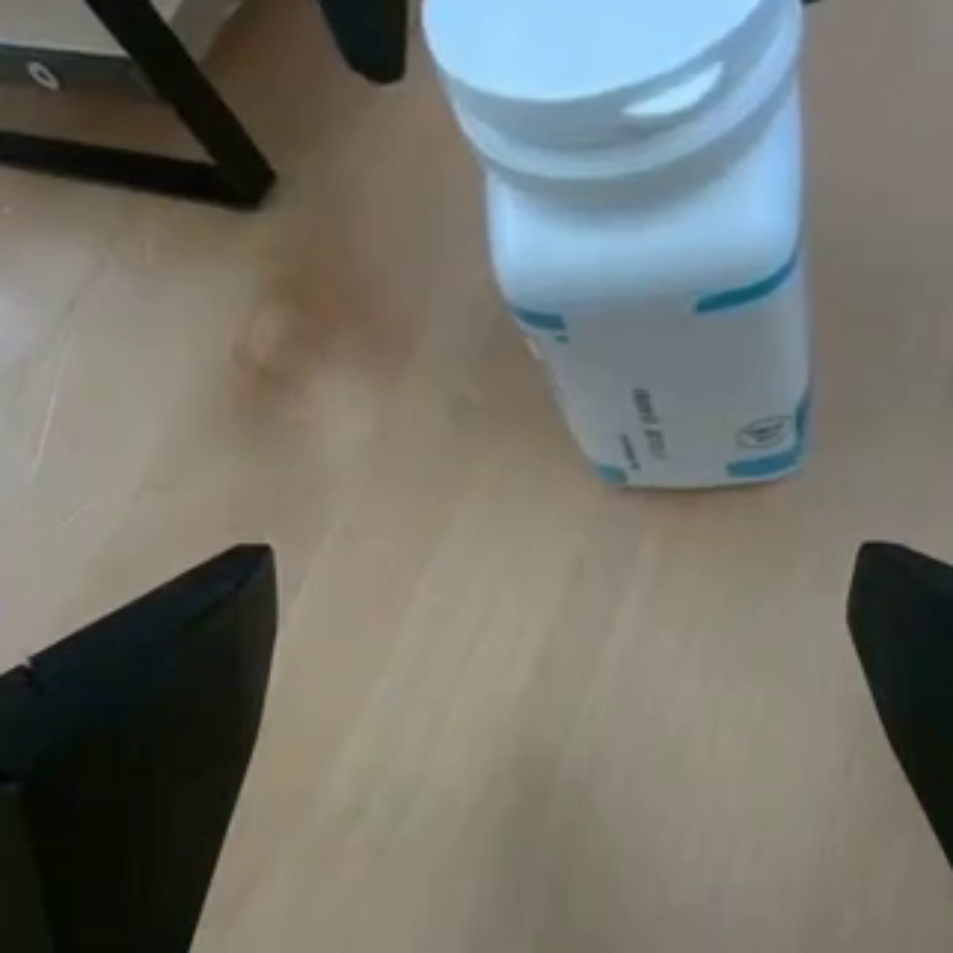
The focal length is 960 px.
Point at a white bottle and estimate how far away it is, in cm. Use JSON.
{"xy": [616, 1], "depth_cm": 9.7}
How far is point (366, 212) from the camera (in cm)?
21.5
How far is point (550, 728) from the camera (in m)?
0.150
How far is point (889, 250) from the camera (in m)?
0.170
